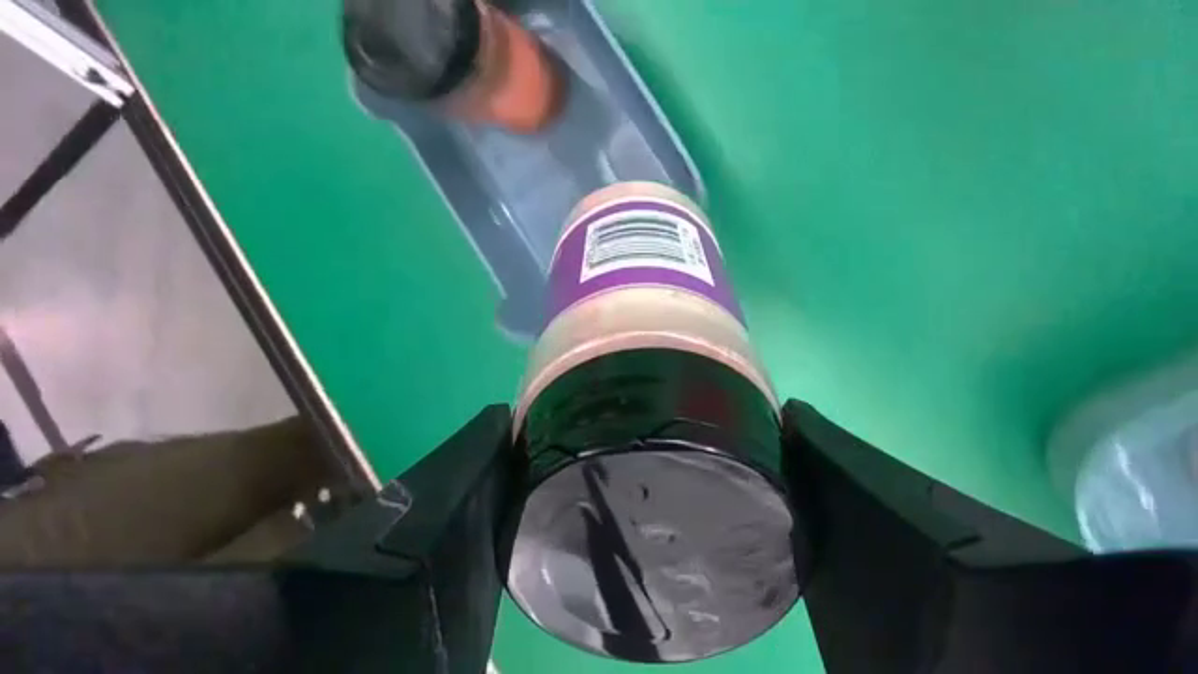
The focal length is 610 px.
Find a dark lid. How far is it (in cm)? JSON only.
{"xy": [644, 534], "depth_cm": 8.5}
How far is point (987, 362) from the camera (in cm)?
25.6
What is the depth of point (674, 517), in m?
0.083
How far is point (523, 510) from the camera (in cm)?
8.2
